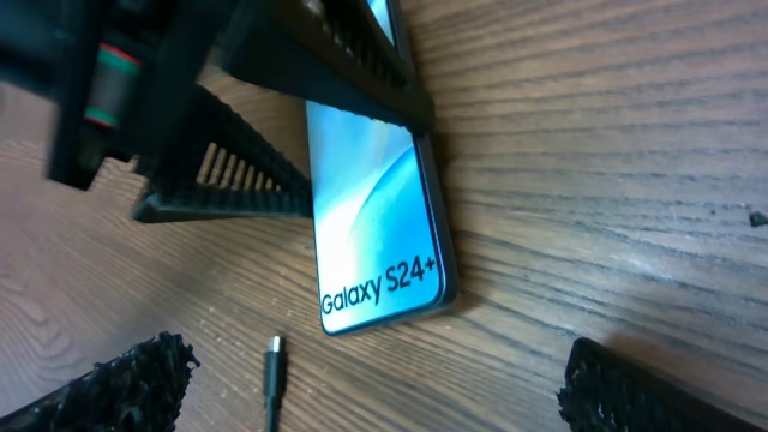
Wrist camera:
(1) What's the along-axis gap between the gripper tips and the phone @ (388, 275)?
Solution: Roughly 5 cm.
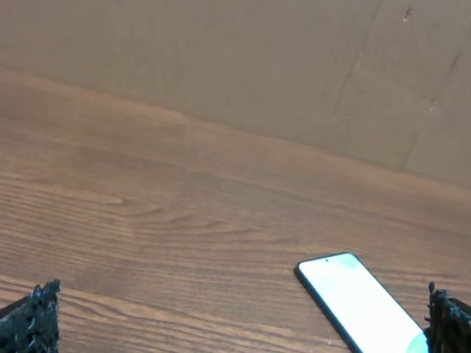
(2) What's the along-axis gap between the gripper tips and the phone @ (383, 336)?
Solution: Roughly 16 cm.
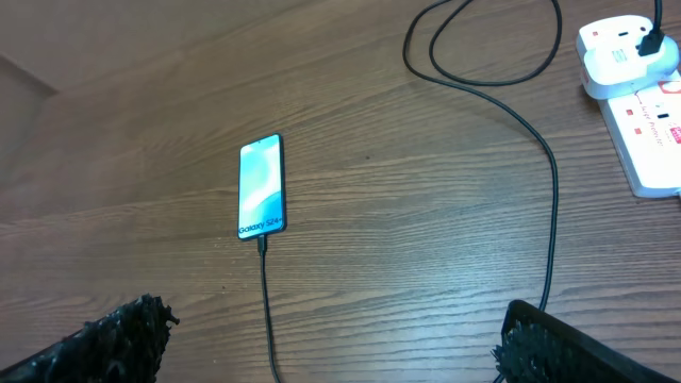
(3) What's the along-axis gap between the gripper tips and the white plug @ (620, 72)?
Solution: Roughly 27 cm.
